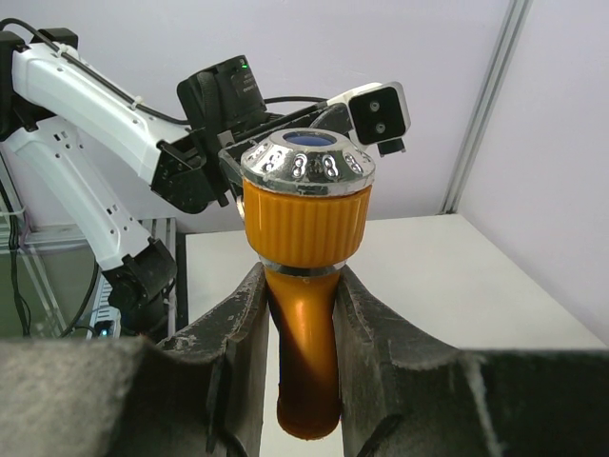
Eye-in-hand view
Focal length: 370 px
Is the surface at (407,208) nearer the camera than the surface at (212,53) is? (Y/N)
N
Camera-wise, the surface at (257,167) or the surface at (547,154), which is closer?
the surface at (257,167)
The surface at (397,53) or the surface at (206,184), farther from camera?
the surface at (397,53)
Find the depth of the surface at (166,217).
84.4 cm
